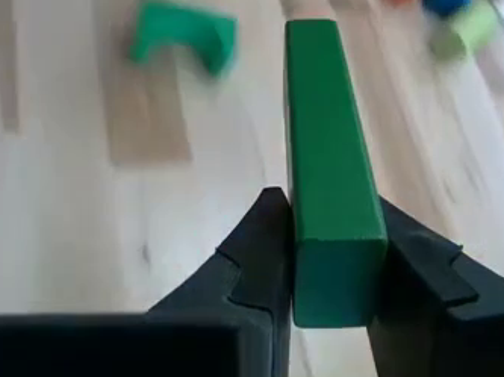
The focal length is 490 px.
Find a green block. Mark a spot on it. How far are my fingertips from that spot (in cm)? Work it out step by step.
Where the fingertips would meet: pixel (325, 211), depth ≈ 10.9 cm
Green block: pixel (341, 235), depth ≈ 7.7 cm
Forward = object depth − fingertip depth = 7.7 − 10.9 = -3.2 cm
Right of the fingertips ≈ -0.1 cm
Down from the fingertips ≈ -0.2 cm
Straight-line distance = √(forward² + right² + down²) = √((-3.2)² + (-0.1)² + (-0.2)²) = 3.2 cm
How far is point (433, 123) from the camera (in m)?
0.374
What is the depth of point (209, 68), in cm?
31.7
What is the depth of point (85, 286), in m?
0.238
